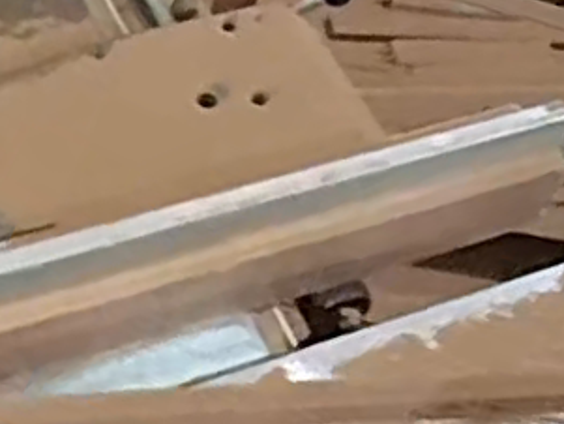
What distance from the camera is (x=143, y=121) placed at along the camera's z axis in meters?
0.76

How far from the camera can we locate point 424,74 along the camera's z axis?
193.0 centimetres

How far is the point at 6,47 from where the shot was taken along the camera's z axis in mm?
862

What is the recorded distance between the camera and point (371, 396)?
1.919ft

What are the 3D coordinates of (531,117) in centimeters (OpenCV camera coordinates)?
(16.0, -6.1, 76.9)

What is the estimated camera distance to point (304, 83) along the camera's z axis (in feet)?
2.68

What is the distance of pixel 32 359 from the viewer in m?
0.68

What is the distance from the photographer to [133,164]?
73.3cm

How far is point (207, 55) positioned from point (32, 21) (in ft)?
0.52

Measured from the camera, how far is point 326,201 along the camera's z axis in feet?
2.35

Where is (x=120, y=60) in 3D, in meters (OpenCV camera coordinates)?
(-0.111, -0.104, 0.804)

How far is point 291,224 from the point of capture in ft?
2.34

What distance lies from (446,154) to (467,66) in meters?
1.24

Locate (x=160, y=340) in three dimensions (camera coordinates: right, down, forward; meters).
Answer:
(-0.076, 0.080, 0.725)
